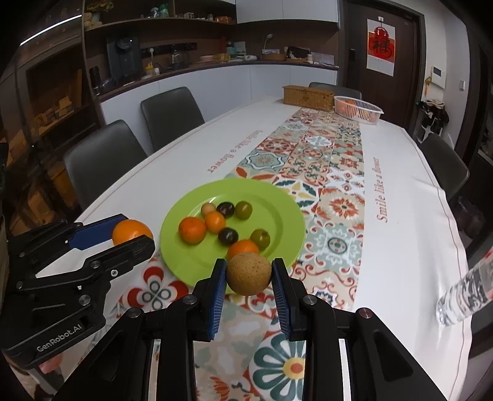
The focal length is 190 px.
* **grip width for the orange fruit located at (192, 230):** 4.0 centimeters
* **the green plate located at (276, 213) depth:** 30.1 centimeters
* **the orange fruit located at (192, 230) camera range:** 25.6 centimeters
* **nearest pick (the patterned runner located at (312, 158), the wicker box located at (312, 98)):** the patterned runner
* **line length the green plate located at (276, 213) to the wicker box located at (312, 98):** 78.5 centimeters
